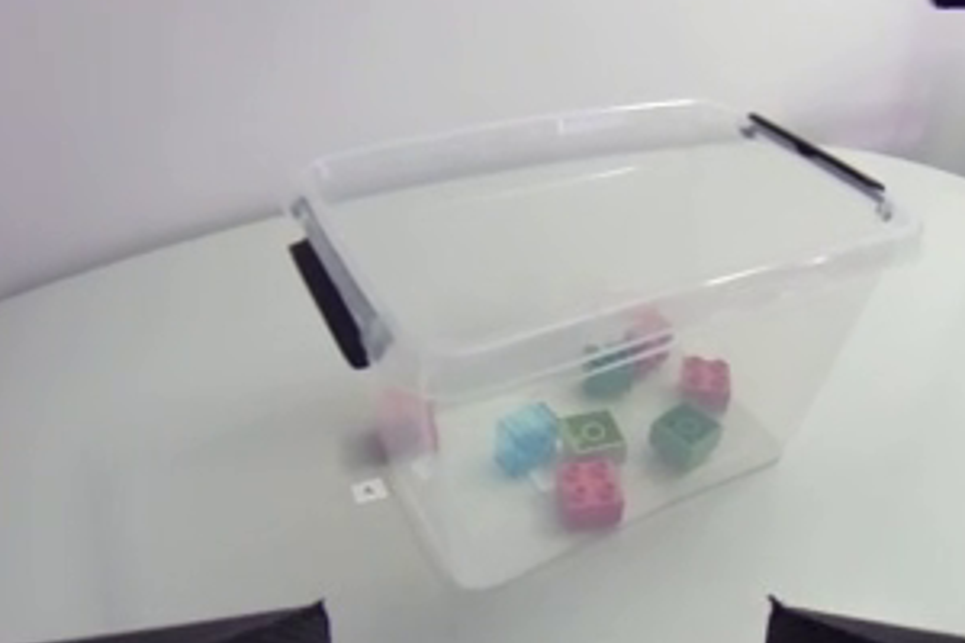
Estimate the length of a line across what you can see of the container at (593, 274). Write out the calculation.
Real span: about 22.5 cm
Opposite edges: (564, 116), (691, 497)
Span in pixels = sqrt((691 - 564)^2 + (497 - 116)^2) = 402 px
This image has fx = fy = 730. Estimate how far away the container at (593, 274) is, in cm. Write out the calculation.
Depth = focal length * real span / span in pixels = 730 * 22.5 / 402 = 40.9 cm
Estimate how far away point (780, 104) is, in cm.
85.5
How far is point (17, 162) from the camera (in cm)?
48.9
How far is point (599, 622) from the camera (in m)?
0.362
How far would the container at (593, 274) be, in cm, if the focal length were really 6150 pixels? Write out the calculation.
Depth = focal length * real span / span in pixels = 6150 * 22.5 / 402 = 344.2 cm
